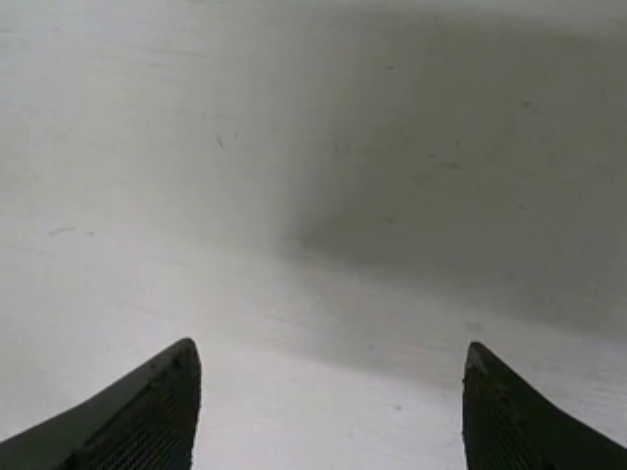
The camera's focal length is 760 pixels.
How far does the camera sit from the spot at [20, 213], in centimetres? The spot at [20, 213] sits about 21.6 cm away.
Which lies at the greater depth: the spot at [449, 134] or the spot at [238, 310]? The spot at [238, 310] is further.
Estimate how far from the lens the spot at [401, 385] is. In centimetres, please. Around 20.5 cm.
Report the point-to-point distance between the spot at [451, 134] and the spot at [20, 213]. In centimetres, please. Just about 12.9 cm.
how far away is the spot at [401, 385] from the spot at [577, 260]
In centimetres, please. I get 6.9 cm.
